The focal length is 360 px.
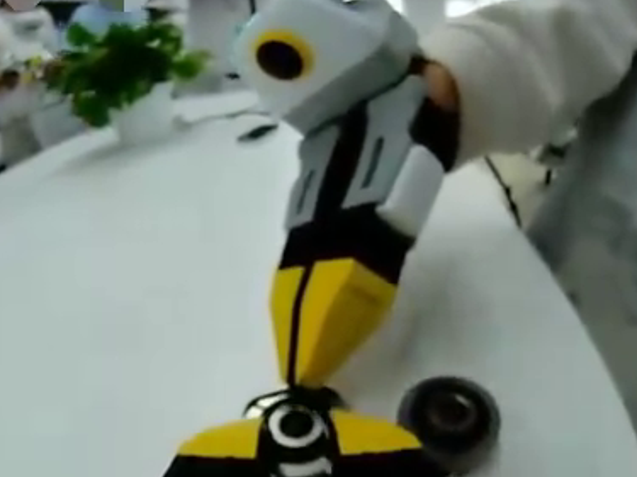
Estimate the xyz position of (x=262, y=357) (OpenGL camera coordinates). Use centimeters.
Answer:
(-2.8, -6.0, -17.5)

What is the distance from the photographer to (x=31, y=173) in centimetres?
64.8

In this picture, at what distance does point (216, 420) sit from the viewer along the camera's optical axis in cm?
13.9

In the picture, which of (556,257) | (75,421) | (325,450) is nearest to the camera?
(325,450)

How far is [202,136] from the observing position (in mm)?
693

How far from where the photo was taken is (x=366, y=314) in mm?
125

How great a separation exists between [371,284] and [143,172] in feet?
1.584

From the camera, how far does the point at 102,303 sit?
8.52 inches

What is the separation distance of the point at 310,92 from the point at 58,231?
341mm

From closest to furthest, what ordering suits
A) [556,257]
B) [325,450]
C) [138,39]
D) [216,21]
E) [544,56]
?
[325,450], [544,56], [556,257], [138,39], [216,21]

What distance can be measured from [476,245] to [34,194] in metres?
0.662

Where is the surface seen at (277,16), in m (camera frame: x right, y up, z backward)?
(-0.015, 0.095, -0.133)

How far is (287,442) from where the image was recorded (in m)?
0.109

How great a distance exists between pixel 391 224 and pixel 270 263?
14.2 cm

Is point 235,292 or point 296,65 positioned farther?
point 235,292

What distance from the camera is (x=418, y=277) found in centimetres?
23.2

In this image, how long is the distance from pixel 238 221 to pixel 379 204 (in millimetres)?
213

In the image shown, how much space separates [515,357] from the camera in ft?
0.535

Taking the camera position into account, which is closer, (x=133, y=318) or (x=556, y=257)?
(x=133, y=318)

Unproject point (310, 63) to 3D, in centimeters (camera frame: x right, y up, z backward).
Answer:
(-0.3, 7.7, -14.5)

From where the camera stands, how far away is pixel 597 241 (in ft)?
0.725

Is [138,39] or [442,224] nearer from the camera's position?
[442,224]

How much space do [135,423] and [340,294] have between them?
113mm
